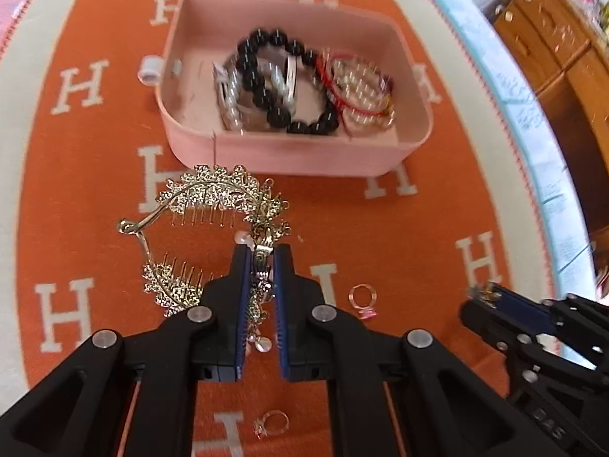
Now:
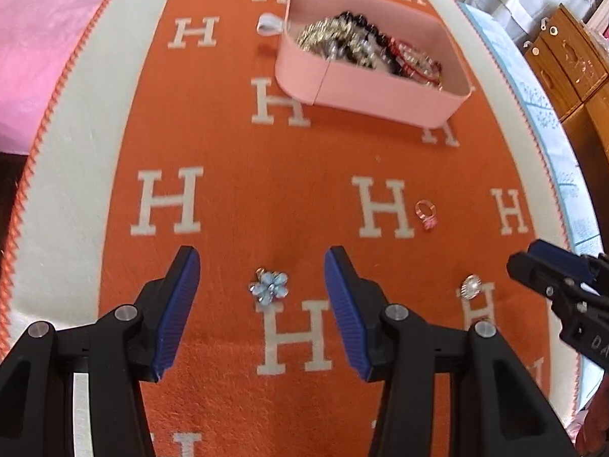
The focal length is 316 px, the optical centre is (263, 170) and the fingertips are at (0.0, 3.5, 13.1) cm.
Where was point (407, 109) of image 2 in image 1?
[342, 162]
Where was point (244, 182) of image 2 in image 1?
[136, 293]
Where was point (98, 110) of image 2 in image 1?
out of view
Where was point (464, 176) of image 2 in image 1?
[421, 233]
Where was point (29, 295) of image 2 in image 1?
out of view
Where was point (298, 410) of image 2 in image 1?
out of view
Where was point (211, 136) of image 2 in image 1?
[98, 236]
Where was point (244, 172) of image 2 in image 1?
[135, 281]
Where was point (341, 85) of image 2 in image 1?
[246, 150]
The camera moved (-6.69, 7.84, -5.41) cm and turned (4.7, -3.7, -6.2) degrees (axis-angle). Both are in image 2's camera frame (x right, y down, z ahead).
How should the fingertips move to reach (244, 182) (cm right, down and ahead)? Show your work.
Same point in image 1: (136, 293)
Lens distortion: too large to triangulate
Depth ~ 23.7 cm
Right of the camera = (x - centre x) * depth / focal length = (244 - 263) * 23.7 / 316 = -1.4 cm
Down from the camera = (y - centre y) * depth / focal length = (182 - 170) * 23.7 / 316 = 0.9 cm
Offset = (right, down, depth) - fingertips = (-1.4, 0.9, 23.7) - (0.0, 3.5, 13.1) = (-1.4, -2.6, 10.6) cm
Would closing now pinch that exact spot? no
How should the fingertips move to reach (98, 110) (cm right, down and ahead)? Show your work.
Same point in image 1: out of view, so can't triangulate
Depth ~ 24.9 cm
Right of the camera ~ -14.7 cm
Down from the camera ~ -5.3 cm
Offset = (right, down, depth) - fingertips = (-14.7, -5.3, 24.9) - (0.0, 3.5, 13.1) = (-14.7, -8.8, 11.8) cm
Would closing now pinch that exact spot? no
